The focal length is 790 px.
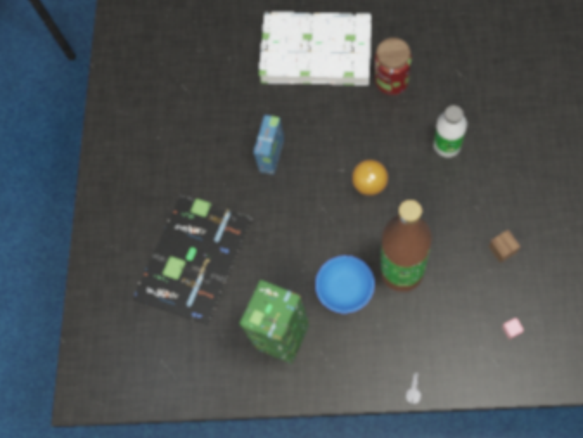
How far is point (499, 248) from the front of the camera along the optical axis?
134.4 cm

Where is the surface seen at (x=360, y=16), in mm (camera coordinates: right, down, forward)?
(138, -401, 1544)

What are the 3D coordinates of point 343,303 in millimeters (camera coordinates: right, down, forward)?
(91, 146, 1369)

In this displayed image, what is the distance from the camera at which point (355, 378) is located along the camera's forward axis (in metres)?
1.329

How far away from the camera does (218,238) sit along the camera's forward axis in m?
1.429

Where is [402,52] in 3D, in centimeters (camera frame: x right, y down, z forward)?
(20.2, -30.2, 141.4)

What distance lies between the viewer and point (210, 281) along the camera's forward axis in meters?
1.403

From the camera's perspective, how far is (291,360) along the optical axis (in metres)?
1.327

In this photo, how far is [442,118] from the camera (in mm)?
1371

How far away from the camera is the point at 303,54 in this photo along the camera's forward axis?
1525 millimetres

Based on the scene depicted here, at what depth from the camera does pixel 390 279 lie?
4.358ft

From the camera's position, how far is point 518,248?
4.411 ft

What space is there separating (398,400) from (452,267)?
24.9cm
